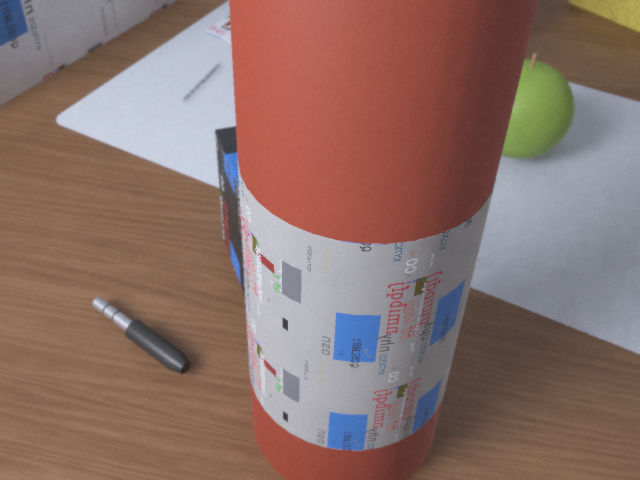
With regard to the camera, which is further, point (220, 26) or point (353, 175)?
point (220, 26)

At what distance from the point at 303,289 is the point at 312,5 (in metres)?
0.10

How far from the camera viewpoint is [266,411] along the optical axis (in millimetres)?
316

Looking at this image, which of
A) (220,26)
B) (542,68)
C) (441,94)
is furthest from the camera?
(220,26)

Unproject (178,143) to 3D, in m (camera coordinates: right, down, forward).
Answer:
(-0.098, -0.067, 0.520)

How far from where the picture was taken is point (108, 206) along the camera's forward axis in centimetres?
47.0

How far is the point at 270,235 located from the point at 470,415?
0.575 feet

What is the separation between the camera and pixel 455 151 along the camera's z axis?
20.8 cm

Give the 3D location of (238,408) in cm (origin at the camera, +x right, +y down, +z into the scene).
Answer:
(-4.0, 8.2, 36.4)

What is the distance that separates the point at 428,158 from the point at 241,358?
21.0 centimetres

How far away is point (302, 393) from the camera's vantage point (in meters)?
0.29

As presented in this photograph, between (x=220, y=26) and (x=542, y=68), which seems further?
(x=220, y=26)

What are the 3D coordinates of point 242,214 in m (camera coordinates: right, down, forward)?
(-0.027, -0.009, 0.259)

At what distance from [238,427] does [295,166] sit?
0.18 meters

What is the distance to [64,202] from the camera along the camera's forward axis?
471mm

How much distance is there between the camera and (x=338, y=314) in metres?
0.25

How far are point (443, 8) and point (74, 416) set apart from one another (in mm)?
271

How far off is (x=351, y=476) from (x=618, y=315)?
0.621 feet

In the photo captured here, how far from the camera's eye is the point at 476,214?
0.782 feet

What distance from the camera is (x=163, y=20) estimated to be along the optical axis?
0.65 m

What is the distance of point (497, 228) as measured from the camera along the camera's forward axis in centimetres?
46.5

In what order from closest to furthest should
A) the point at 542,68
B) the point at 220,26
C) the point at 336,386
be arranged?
the point at 336,386 < the point at 542,68 < the point at 220,26
